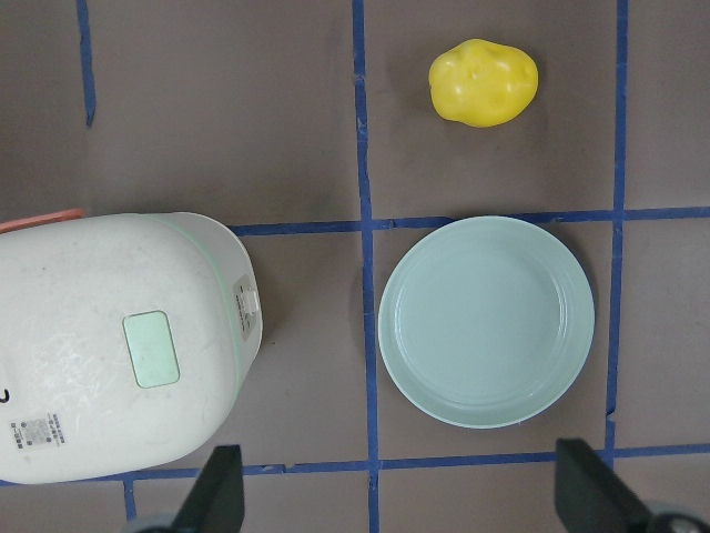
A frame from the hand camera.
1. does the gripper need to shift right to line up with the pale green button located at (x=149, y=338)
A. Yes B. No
B.
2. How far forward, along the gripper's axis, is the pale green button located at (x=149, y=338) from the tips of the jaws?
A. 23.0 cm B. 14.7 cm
B.
